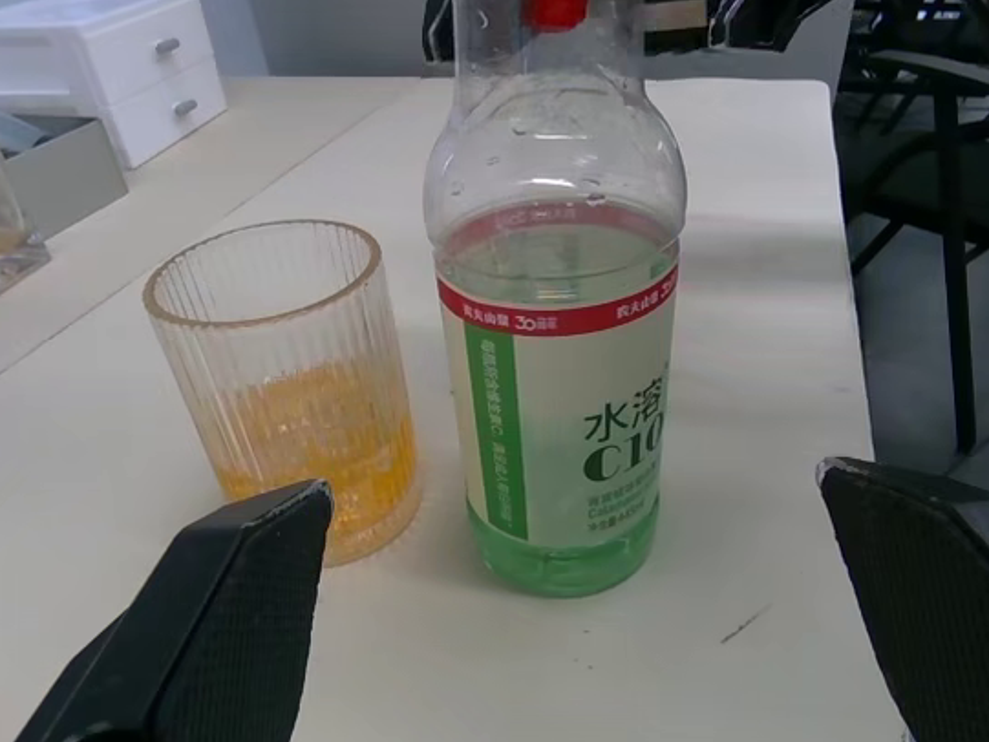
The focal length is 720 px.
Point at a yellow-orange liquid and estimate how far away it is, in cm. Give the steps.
Position in the image: (333, 446)
Edges: (224, 488), (414, 447)
Span in pixels = sqrt((414 - 224)^2 + (488 - 447)^2) = 194 px
Actual span: about 6.3 cm
Distance = focal length * actual span / span in pixels = 720 * 6.3 / 194 = 23.4 cm
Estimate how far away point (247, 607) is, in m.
0.071
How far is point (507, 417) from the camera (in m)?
0.187
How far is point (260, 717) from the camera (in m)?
0.072
